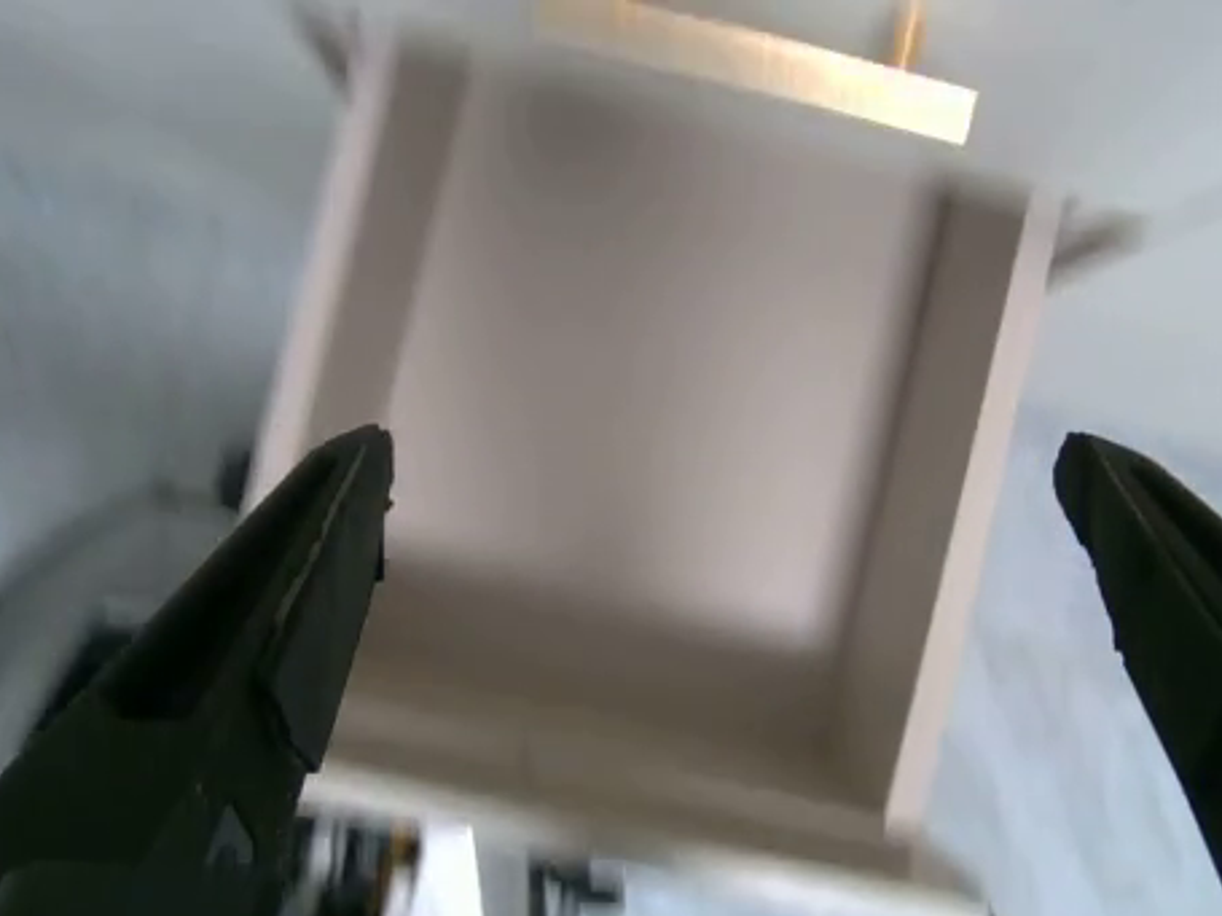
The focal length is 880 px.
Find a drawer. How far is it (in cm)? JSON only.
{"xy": [672, 294], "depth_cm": 58.1}
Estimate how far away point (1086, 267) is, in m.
0.522
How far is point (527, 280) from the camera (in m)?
0.573
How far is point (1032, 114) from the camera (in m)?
0.353
